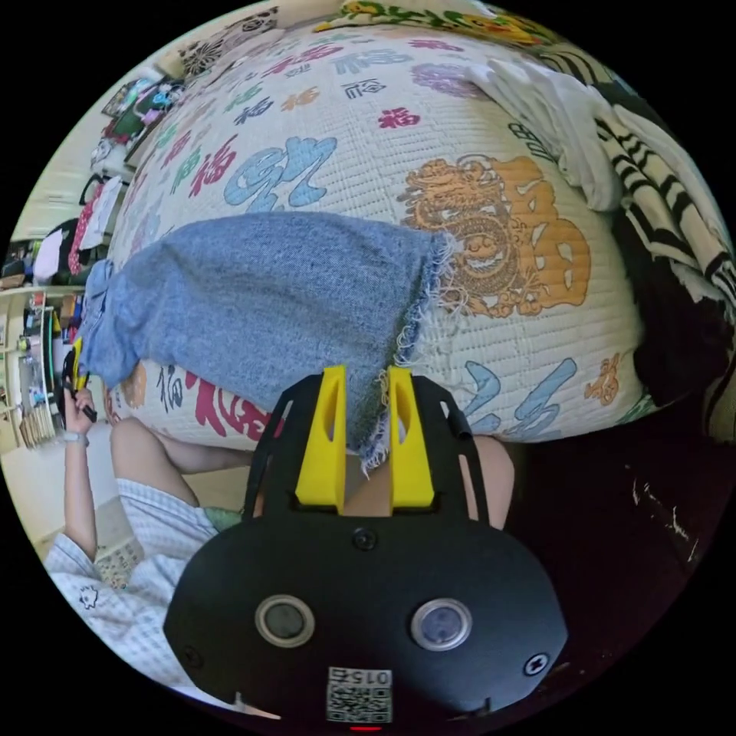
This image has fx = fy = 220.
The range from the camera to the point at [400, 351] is 7.5 in.
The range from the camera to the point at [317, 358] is 8.3 in.
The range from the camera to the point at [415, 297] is 7.2 in.
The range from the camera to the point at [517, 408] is 7.3 in.
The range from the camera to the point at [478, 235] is 6.6 in.
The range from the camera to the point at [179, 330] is 10.3 in.
